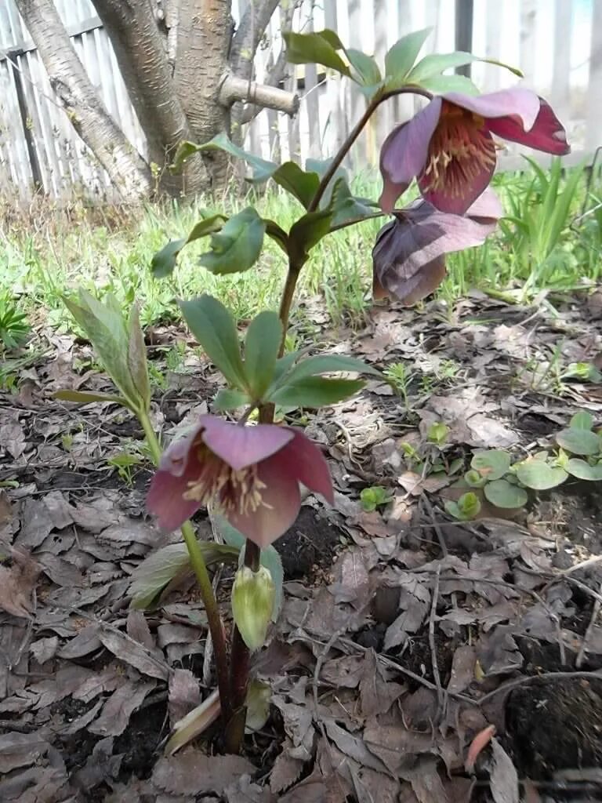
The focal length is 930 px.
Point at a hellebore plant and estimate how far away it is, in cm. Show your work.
Location: (274, 376)
Edges: (168, 747), (447, 54)
Span in the image = sqrt((447 - 168)**2 + (747 - 54)**2) = 747 px
Real span ~ 30.6 cm
Distance from the camera = focal length * real span / span in the image = 930 * 30.6 / 747 = 38.1 cm
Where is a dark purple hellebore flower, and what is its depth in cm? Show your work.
Location: (463, 145)
Edges: (382, 179), (549, 108)
Span in the image = sqrt((549 - 382)**2 + (179 - 108)**2) = 181 px
Real span ~ 7.3 cm
Distance from the camera = focal length * real span / span in the image = 930 * 7.3 / 181 = 37.5 cm
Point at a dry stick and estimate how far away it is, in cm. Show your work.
Location: (433, 646)
Edges: (436, 568), (441, 717)
Span in the image = sqrt((441 - 436)**2 + (717 - 568)**2) = 149 px
Real span ~ 7.3 cm
Distance from the camera = focal length * real span / span in the image = 930 * 7.3 / 149 = 45.6 cm
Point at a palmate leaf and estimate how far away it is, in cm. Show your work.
Location: (266, 168)
Edges: (184, 143), (315, 190)
Span in the image = sqrt((315 - 184)**2 + (190 - 143)**2) = 139 px
Real span ~ 6.1 cm
Distance from the camera = focal length * real span / span in the image = 930 * 6.1 / 139 = 40.8 cm
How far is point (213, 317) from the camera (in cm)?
39.0
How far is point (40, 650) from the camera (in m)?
0.502
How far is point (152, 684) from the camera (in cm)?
47.9
